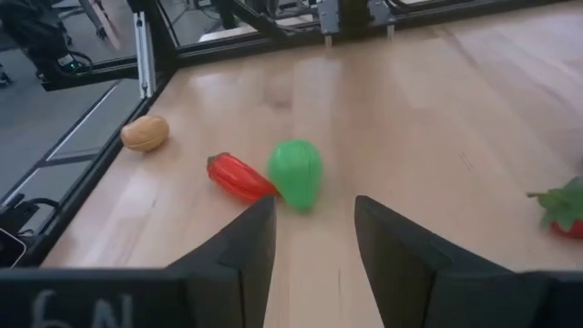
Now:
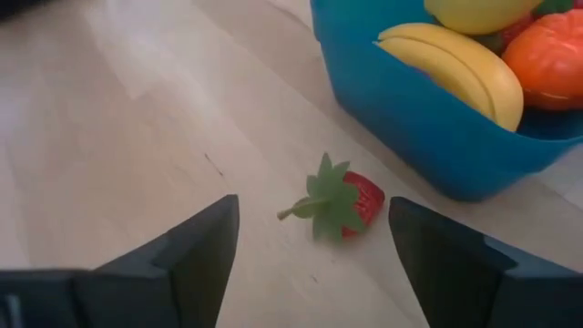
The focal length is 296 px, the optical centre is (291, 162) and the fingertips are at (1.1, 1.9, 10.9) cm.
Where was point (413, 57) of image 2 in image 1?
out of view
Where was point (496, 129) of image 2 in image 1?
out of view
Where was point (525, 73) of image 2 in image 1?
out of view
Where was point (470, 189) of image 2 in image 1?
out of view
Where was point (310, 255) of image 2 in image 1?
[530, 236]
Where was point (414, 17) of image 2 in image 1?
out of view
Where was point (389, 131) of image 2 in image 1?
out of view
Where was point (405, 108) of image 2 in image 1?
out of view
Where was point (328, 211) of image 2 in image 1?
[565, 209]
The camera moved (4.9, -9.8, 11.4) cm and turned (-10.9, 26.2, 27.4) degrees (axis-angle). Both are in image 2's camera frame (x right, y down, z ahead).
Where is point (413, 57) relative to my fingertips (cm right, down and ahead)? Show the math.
Same point in image 1: out of view, so can't triangulate
Depth by eye ~ 16.2 cm
Right of the camera = (x - centre x) * depth / focal length = (413 - 291) * 16.2 / 296 = 6.7 cm
Down from the camera = (y - centre y) * depth / focal length = (57 - 162) * 16.2 / 296 = -5.7 cm
From the fingertips = (right, down, depth) - fingertips = (6.7, -5.7, 16.2) - (1.1, 1.9, 10.9) = (5.6, -7.6, 5.3) cm
Would the fingertips close on that exact spot? no
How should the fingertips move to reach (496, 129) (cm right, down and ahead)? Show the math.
Same point in image 1: out of view, so can't triangulate
Depth by eye ~ 9.7 cm
Right of the camera ~ 6.9 cm
Down from the camera ~ -1.1 cm
From the fingertips = (right, down, depth) - fingertips = (6.9, -1.1, 9.7) - (1.1, 1.9, 10.9) = (5.8, -3.0, -1.2) cm
Would the fingertips close on that exact spot? no
